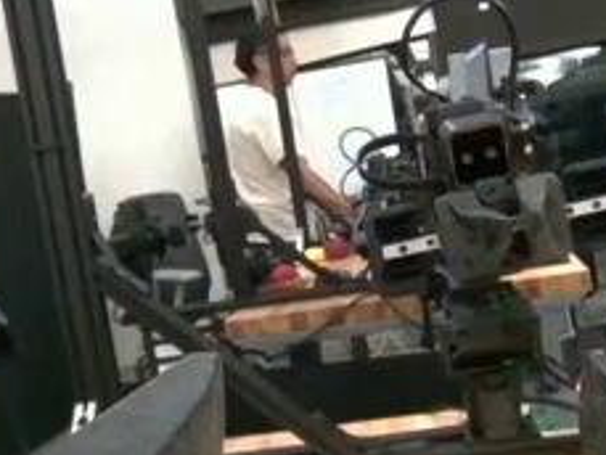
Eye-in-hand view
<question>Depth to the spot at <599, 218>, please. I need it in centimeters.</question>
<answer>63.8 cm</answer>
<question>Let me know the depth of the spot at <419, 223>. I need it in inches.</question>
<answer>25.2 in</answer>
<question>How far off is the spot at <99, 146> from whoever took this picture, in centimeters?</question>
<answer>385.6 cm</answer>
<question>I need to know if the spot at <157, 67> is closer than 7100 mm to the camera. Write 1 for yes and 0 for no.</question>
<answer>1</answer>
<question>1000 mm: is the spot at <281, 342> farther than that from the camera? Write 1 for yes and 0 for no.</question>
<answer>1</answer>
